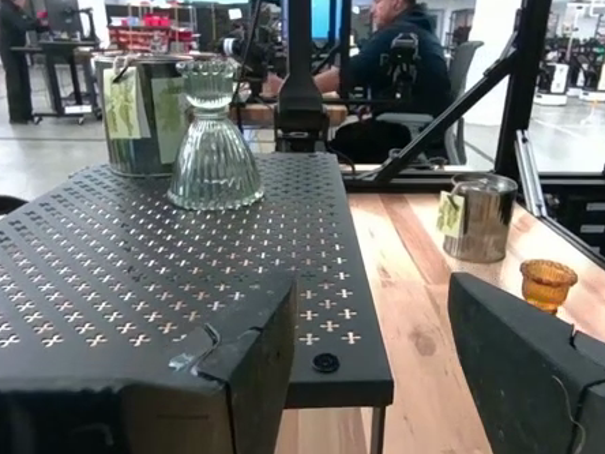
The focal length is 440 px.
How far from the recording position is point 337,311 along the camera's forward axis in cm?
17.9

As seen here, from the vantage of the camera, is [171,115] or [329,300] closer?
[329,300]

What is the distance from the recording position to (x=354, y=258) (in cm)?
22.0

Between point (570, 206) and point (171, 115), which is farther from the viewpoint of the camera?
point (570, 206)

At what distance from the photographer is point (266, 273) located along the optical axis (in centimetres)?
20.8

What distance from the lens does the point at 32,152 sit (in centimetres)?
364.9

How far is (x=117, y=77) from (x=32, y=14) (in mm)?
4471

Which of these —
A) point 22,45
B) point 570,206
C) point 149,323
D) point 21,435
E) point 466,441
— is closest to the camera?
point 21,435

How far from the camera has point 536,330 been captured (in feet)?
0.235

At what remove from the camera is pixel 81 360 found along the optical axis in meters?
0.161

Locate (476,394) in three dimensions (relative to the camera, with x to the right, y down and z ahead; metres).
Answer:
(0.036, 0.035, 0.089)

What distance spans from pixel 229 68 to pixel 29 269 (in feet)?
0.561

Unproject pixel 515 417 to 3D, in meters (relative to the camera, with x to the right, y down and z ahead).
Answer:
(0.037, 0.033, 0.073)

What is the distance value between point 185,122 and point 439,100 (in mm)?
1606

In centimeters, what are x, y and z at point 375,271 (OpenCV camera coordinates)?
(8.2, 5.0, 49.0)

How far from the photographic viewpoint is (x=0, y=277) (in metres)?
0.218

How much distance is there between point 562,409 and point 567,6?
4.453 meters

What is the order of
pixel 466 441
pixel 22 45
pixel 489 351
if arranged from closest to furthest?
pixel 489 351 → pixel 466 441 → pixel 22 45

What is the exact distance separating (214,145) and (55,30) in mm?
4529

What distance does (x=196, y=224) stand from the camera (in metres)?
0.272

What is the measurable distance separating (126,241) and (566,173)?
748 mm

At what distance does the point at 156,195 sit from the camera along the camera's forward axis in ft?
1.059

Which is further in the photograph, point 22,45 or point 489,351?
point 22,45
